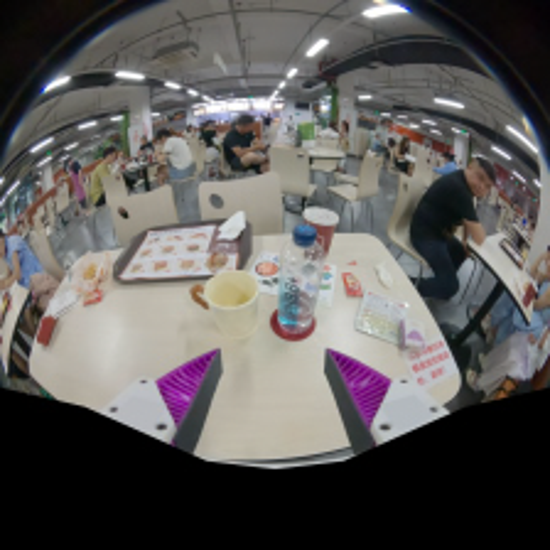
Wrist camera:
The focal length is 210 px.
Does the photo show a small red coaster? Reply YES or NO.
YES

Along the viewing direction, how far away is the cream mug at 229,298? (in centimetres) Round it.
41

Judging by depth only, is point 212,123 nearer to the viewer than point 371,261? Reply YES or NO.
NO

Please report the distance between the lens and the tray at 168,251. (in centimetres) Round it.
59

